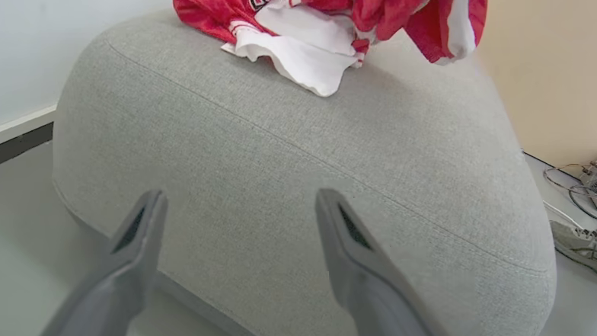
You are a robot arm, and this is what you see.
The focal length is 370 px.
[INFO] distance from camera to the big grey seat located at [278, 148]: 34.5 centimetres
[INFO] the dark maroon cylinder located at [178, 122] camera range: not in this picture
